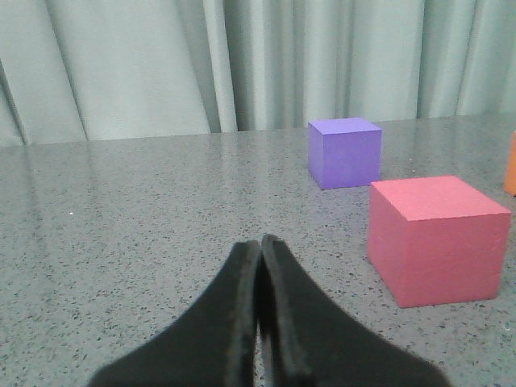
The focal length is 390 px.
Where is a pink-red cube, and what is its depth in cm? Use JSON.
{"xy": [438, 239], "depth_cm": 22.3}
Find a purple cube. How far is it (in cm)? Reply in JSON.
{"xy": [344, 145], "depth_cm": 39.6}
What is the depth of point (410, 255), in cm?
22.7
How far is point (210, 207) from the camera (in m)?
0.382
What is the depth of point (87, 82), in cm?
61.5
